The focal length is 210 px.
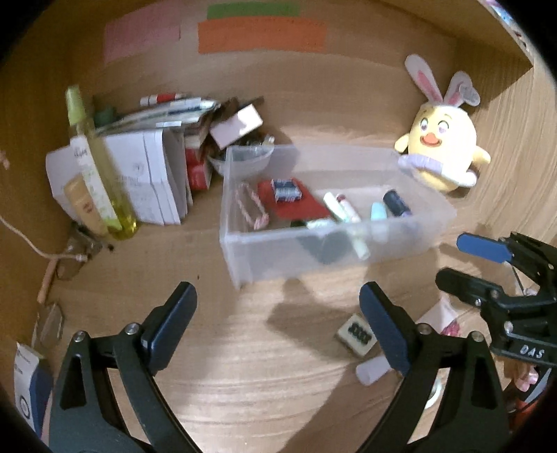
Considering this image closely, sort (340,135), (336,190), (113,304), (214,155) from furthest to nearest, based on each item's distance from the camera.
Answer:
1. (340,135)
2. (336,190)
3. (214,155)
4. (113,304)

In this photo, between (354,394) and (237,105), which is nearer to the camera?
(354,394)

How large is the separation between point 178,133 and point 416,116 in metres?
0.43

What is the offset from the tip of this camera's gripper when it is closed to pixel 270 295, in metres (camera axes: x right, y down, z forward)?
(-0.006, 0.035, 0.072)

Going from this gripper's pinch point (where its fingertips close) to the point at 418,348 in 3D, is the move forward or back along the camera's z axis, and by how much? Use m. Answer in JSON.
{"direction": "back", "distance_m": 0.075}

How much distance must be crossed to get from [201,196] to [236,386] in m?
0.27

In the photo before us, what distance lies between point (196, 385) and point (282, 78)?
1.383ft

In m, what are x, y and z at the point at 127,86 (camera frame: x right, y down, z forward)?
(-0.261, -0.242, 0.244)

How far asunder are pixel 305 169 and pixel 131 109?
1.080 ft

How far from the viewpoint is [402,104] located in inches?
13.28

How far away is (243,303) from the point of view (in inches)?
7.68

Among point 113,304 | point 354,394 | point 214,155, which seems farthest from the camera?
point 214,155

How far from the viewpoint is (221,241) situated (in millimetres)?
150

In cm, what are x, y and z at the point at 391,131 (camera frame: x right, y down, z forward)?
(24.8, -20.2, 38.2)

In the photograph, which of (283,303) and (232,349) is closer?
(232,349)

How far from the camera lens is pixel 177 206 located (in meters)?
0.25

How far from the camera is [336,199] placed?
0.29m

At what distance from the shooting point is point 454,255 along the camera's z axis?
0.758ft

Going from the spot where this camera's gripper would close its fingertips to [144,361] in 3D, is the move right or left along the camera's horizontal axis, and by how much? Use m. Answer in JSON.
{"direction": "left", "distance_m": 0.046}

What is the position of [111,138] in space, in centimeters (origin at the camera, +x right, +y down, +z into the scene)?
(-19.2, -10.0, 17.6)

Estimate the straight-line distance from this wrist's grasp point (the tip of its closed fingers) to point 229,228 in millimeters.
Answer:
58

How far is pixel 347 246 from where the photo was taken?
7.43 inches

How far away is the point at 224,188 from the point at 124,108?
29.7 cm

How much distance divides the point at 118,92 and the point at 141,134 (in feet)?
0.67

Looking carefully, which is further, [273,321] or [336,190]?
[336,190]

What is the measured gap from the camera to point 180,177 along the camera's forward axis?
258mm

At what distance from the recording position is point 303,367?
151mm
